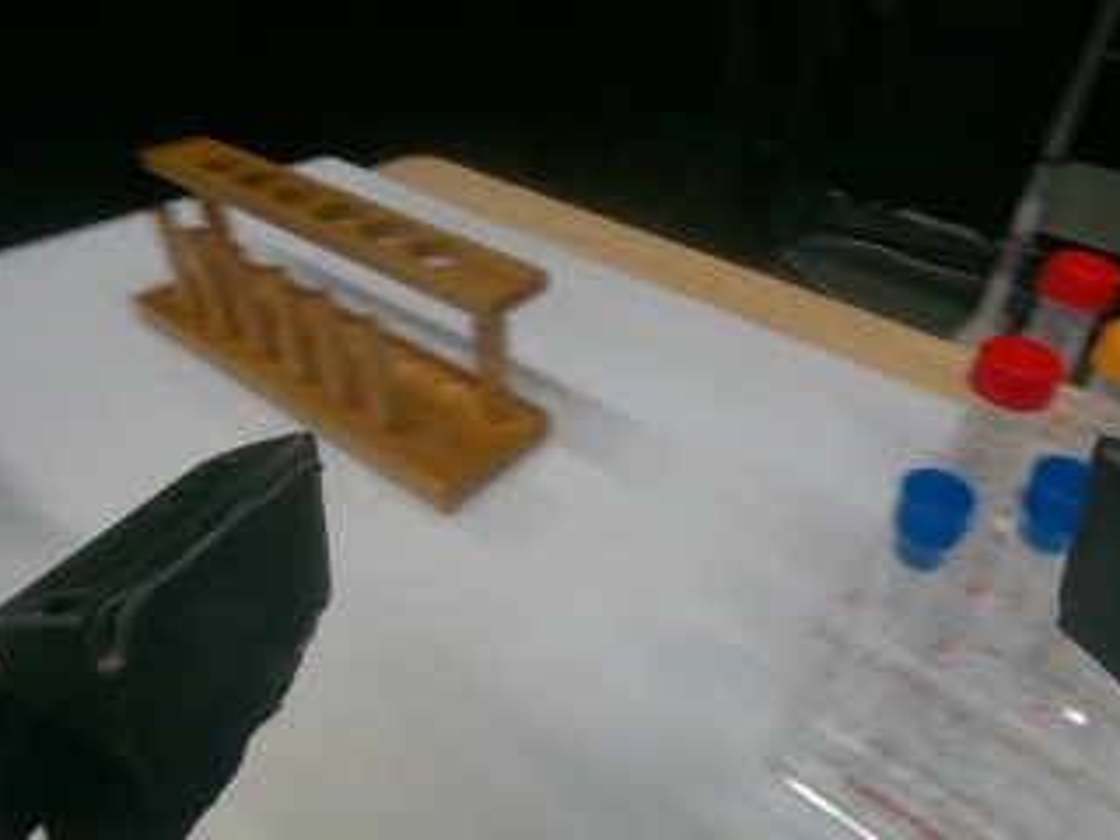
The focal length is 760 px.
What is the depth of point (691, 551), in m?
0.305
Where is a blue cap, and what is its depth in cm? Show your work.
Pixel: (932, 512)
Opposite edges: (936, 467), (936, 565)
Span in the image = 565 - 467 = 98 px
Real span ≈ 2.2 cm
Depth = focal length * real span / span in the image = 760 * 2.2 / 98 = 17.1 cm
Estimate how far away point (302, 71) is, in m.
1.216
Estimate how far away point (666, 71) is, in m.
1.483
